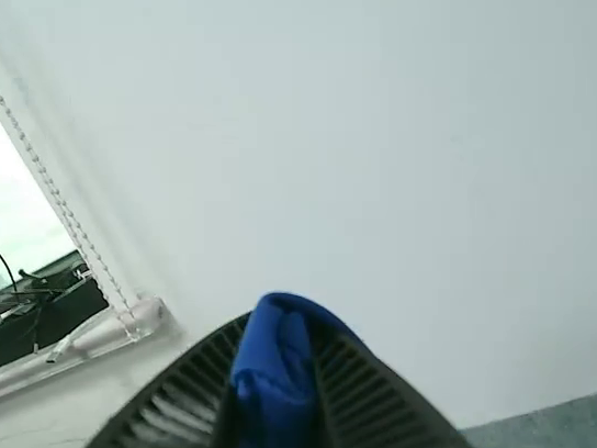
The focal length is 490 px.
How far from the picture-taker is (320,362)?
0.109 meters

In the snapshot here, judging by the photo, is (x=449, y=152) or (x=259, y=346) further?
(x=449, y=152)

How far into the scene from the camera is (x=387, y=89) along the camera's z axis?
1.514 feet

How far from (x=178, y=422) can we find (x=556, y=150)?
0.445m

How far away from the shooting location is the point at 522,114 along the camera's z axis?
44.1 cm

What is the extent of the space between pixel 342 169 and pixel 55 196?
0.320 meters

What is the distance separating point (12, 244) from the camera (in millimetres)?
834

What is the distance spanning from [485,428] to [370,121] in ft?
1.137

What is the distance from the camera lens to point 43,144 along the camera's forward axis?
0.557 metres

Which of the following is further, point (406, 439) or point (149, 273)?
point (149, 273)

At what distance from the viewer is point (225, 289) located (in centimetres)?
55.9

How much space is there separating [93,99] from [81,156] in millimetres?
65

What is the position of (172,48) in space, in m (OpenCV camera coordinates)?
(-0.123, -0.171, 0.493)

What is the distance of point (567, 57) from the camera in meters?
0.421

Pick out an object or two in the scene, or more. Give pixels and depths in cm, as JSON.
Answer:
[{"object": "blue shirt", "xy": [271, 413], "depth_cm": 10.0}]

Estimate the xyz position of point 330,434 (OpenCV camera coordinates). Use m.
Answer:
(0.006, 0.037, 0.087)

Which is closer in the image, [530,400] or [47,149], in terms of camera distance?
[530,400]

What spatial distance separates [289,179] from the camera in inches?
19.93
